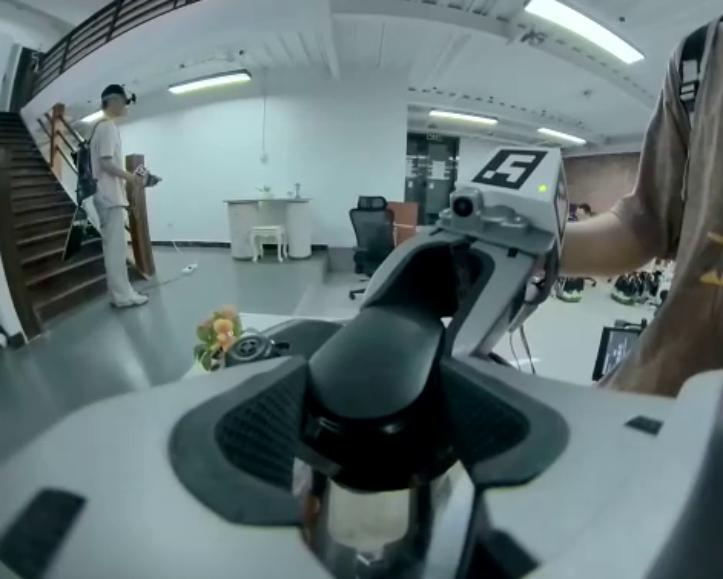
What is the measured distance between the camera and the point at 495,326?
0.115 meters

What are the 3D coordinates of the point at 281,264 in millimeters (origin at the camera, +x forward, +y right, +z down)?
(2609, -929, -268)

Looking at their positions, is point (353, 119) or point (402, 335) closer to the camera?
point (402, 335)

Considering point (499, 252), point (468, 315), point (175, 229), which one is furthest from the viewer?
point (175, 229)

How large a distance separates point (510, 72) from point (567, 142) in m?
3.022

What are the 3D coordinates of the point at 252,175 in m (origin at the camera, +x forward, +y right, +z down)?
(2.761, -1.527, -1.511)

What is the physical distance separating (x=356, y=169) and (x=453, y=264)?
9.916 feet

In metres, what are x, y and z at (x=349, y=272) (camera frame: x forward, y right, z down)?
(3.143, -0.168, -0.227)

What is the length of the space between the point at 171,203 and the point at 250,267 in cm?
204.9

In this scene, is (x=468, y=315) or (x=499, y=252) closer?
(x=468, y=315)

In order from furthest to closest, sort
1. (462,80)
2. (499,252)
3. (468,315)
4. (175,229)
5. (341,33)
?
(175,229) > (462,80) > (341,33) > (499,252) > (468,315)

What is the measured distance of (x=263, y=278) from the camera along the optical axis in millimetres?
2236

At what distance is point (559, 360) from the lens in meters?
1.506

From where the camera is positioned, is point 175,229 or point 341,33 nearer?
point 341,33

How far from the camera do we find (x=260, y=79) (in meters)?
2.200

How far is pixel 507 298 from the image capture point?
121 mm

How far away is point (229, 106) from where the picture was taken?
2.344 m

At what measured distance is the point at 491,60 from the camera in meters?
1.666

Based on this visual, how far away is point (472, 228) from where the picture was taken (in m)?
0.170

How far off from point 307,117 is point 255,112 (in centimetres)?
75.7

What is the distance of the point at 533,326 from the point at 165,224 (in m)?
5.102

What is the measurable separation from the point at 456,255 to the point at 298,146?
319.6 cm

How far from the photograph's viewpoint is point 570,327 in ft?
6.024
